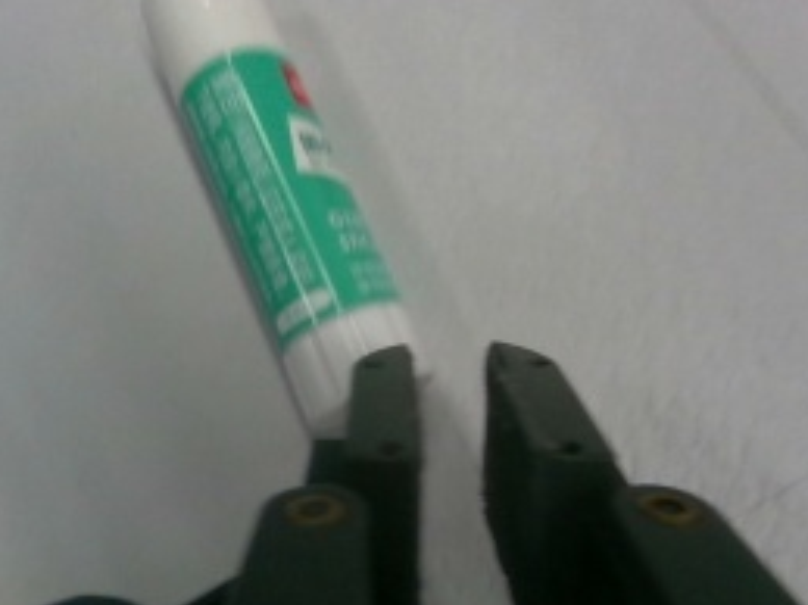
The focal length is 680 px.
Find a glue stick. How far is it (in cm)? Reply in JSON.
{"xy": [313, 266], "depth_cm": 11.3}
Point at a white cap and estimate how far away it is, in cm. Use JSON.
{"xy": [204, 23], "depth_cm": 12.3}
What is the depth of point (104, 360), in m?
0.150
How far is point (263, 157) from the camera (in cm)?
11.6
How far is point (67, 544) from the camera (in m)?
0.144
